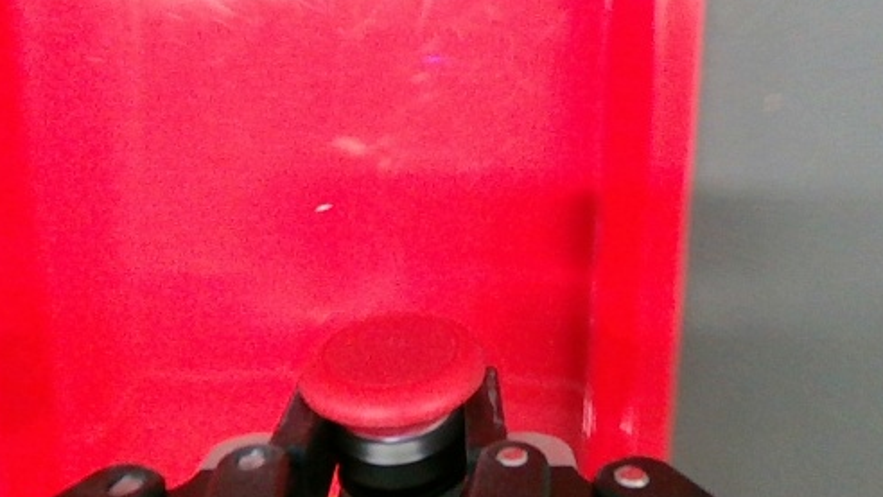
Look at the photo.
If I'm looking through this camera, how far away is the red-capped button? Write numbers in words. six inches
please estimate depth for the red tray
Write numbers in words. ten inches
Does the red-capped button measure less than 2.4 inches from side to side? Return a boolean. true
